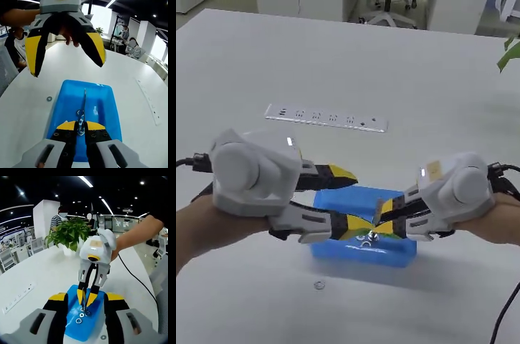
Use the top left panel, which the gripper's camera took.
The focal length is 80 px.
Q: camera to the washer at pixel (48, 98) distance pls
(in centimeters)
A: Approximately 19.8 centimeters.
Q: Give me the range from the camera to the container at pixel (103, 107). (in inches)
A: Approximately 7.7 inches.
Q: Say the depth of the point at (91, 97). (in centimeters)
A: Approximately 21.5 centimeters.
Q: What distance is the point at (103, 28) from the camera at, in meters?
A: Approximately 3.146 meters.
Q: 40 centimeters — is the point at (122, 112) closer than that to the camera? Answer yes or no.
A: Yes.
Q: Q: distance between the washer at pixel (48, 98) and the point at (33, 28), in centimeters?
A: Approximately 17.8 centimeters.
